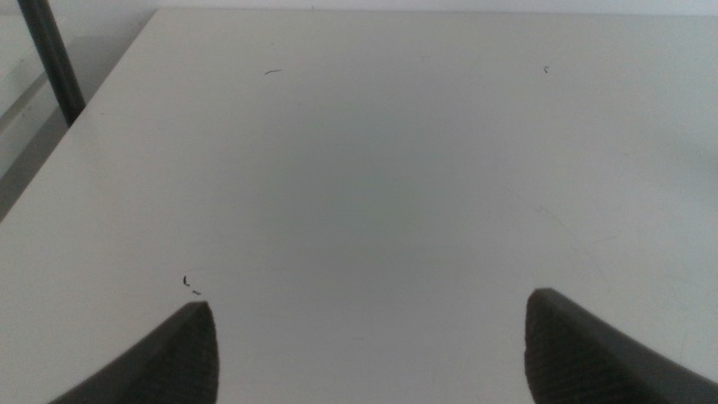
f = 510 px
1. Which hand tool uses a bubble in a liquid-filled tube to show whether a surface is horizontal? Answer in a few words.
A spirit level
2. sideways offset the dark post seen at <51, 61> vs gripper
left 24 cm
3. How far away along the pointing direction is the dark post seen at <51, 61> from the gripper fingertips?
approx. 31 cm
4. From the wrist camera's point of view, how high or low is the dark post seen at <51, 61> relative to the gripper's aim?
up 3 cm
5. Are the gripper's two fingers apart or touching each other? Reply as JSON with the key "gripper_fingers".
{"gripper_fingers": "apart"}
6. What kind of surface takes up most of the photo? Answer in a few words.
A pale, flat tabletop-like surface
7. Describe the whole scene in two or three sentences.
A pale, mostly bare flat surface fills the view, with a few small dark marks or scraps scattered on it. Two dark, blurry gripper fingers reach in from the bottom left and bottom right. A dark post stands at the top left, by the surface's left edge.
